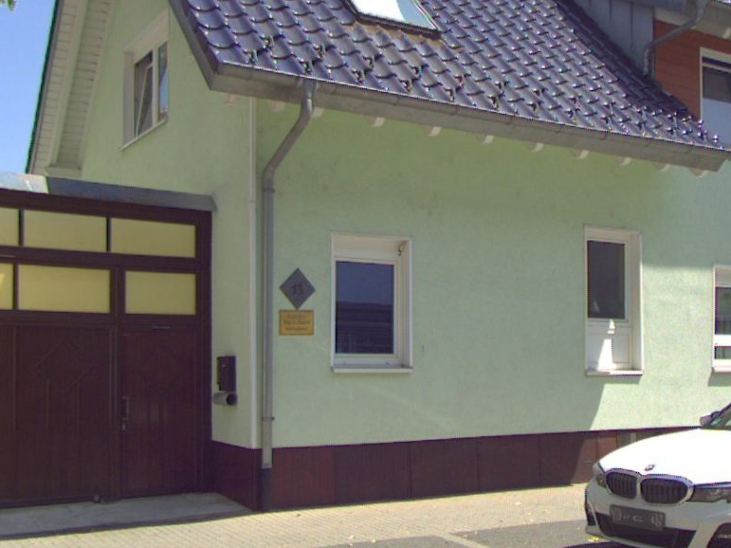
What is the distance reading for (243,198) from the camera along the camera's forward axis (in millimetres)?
9478

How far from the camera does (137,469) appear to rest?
9.81 metres

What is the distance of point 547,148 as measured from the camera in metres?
11.7

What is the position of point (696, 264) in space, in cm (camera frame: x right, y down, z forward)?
(460, -12, 1297)

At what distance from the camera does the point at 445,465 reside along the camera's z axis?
34.6 feet

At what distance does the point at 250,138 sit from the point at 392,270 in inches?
85.7

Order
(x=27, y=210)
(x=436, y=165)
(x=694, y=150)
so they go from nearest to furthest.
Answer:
(x=27, y=210) < (x=436, y=165) < (x=694, y=150)

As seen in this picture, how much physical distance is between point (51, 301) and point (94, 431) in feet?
4.44

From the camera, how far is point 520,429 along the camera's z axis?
11202 millimetres

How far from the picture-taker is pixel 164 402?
33.0 ft

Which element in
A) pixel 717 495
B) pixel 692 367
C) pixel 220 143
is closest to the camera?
pixel 717 495

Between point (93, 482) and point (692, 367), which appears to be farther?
point (692, 367)

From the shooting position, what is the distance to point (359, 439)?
10.0 m

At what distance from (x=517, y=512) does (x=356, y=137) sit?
4207 mm

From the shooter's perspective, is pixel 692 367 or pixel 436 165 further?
pixel 692 367

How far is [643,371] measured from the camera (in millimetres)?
12317

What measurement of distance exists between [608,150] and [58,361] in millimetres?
6786

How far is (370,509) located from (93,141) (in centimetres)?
793

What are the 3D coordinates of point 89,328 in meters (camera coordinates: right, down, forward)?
(-2.84, 0.55, 9.65)

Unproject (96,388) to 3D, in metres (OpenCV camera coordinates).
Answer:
(-2.79, 1.14, 9.64)

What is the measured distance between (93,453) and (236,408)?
1557 millimetres

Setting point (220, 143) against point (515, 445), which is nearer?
point (220, 143)

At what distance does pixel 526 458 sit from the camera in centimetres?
1124
